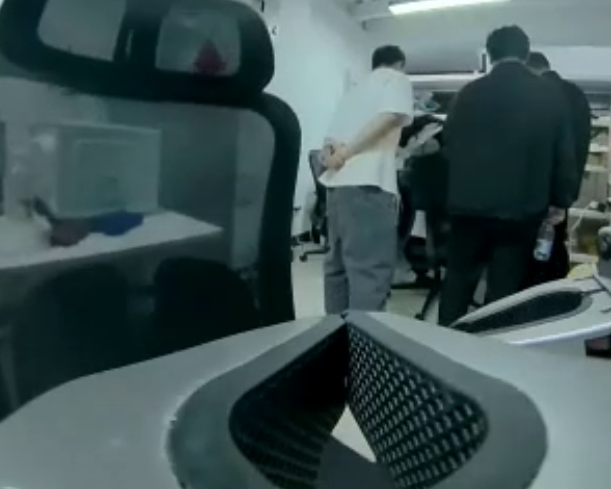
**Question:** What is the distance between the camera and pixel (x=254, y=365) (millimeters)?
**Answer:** 90 mm.

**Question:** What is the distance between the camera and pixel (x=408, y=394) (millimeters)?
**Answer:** 83 mm.

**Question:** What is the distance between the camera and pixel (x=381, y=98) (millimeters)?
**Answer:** 1154 mm.

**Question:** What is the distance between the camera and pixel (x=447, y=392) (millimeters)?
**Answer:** 70 mm.

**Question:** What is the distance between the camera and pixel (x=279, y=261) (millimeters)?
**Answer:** 500 mm.

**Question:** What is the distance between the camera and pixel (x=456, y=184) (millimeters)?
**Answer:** 1231 mm.

